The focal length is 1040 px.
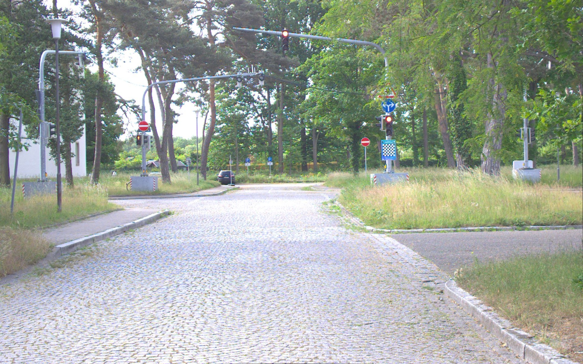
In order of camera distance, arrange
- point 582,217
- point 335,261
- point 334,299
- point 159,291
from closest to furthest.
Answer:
point 334,299 < point 159,291 < point 335,261 < point 582,217

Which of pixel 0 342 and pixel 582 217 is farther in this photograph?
pixel 582 217

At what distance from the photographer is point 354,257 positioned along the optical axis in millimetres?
17484

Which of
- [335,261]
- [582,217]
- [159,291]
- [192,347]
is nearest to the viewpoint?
[192,347]

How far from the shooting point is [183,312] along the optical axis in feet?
36.0

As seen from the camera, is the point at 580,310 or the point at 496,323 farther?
the point at 496,323

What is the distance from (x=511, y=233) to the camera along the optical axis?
22529 mm

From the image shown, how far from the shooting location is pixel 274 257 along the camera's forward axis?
17045 millimetres

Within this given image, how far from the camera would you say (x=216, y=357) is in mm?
8316

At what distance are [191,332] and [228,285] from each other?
3.64m

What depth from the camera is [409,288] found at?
13.3 meters

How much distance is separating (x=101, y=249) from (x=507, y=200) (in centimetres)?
1094

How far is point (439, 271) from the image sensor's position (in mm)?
15512

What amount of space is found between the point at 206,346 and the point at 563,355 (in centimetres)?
294

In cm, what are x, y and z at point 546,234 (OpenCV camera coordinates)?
(542, 117, 2192)

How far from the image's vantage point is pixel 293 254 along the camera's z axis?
696 inches

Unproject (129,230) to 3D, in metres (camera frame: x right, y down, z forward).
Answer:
(-3.96, 1.28, 25.74)

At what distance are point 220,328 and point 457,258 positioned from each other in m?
7.91

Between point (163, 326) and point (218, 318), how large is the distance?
72 centimetres

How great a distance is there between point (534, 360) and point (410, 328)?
1775 mm

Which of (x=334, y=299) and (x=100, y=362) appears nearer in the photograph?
(x=100, y=362)

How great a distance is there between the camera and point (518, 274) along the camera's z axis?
1184 centimetres

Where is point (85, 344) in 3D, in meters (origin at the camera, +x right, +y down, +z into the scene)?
(-1.78, 1.44, 9.09)
